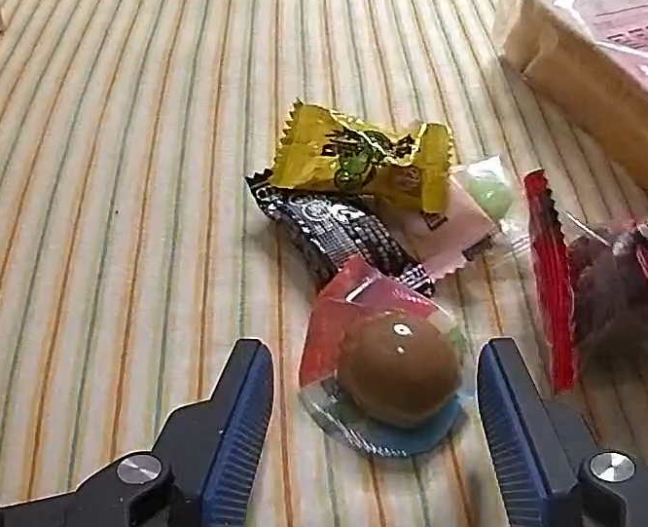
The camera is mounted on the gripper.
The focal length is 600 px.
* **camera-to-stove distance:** not in this picture
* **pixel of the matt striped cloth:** (116, 158)
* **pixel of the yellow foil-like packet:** (364, 158)
